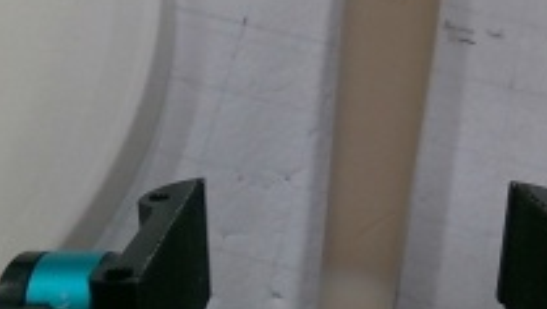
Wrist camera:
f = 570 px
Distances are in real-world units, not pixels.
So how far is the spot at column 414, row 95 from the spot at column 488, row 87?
Approximately 0.9in.
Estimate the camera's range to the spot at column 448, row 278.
I'd estimate 5.0in.
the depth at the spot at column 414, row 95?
Roughly 5.3in.
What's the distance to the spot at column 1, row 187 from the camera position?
The camera is 4.9in from the spot at column 1, row 187.
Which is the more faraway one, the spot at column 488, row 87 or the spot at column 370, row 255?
The spot at column 488, row 87 is further away.
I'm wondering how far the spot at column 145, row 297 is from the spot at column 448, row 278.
Estimated: 3.2in.
